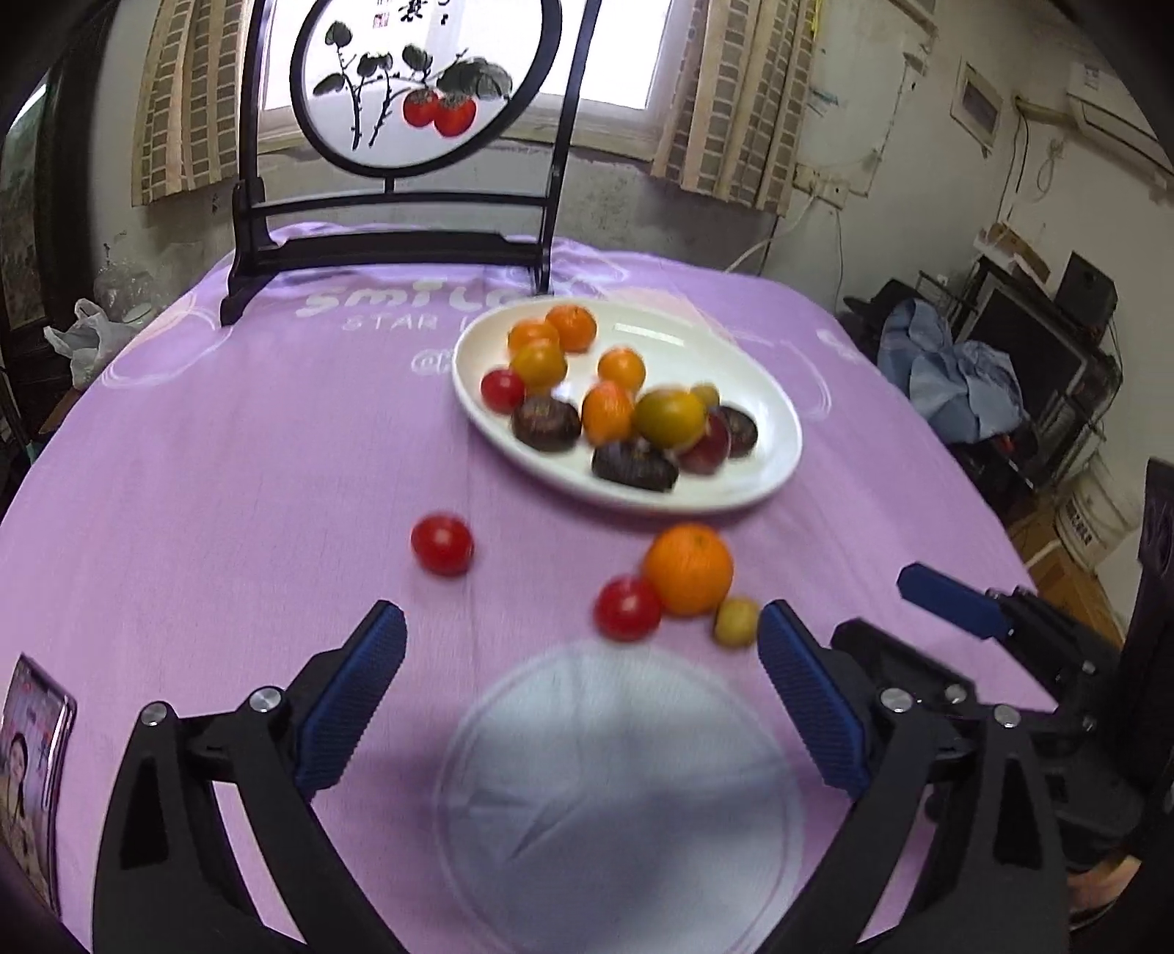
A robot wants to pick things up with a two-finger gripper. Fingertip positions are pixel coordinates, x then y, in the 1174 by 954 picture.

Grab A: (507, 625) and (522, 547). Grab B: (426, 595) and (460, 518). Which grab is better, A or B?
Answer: B

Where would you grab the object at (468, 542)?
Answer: [[373, 542], [516, 567]]

